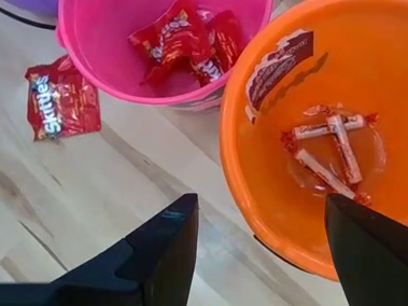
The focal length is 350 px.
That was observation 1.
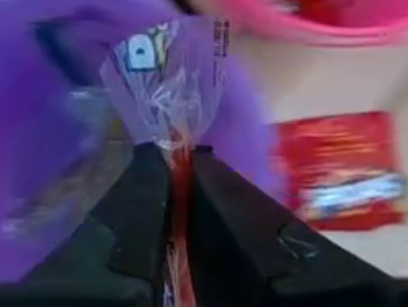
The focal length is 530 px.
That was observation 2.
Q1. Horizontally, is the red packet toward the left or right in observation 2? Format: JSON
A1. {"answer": "right"}

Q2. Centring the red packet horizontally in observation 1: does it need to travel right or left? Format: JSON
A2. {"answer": "right"}

